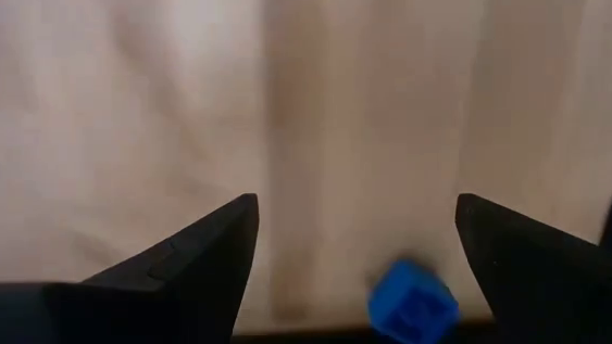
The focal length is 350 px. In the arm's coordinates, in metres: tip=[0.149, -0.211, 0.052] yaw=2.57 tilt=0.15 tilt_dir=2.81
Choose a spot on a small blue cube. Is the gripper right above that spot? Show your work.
Small blue cube: at (411, 302)
Spot straight below the gripper: (326, 153)
Offset right in the picture ~ 0.039 m
Offset up in the picture ~ -0.071 m
Picture right, in the arm's axes = (cos(yaw), sin(yaw)) = (cos(2.57), sin(2.57)) = (-0.841, 0.541)
Picture up, in the arm's axes = (-sin(yaw), cos(yaw)) = (-0.541, -0.841)
Move = offset right * picture right + offset up * picture up = 0.039 * (-0.841, 0.541) + (-0.071) * (-0.541, -0.841) = (0.006, 0.081) m
Goal = tip + move = (0.149, -0.211) + (0.006, 0.081) = (0.155, -0.130) m
Distance to move = sqrt(0.006**2 + 0.081**2) = 0.081 m
Lined up (within 0.02 m)? 0.081 >= 0.02, so no
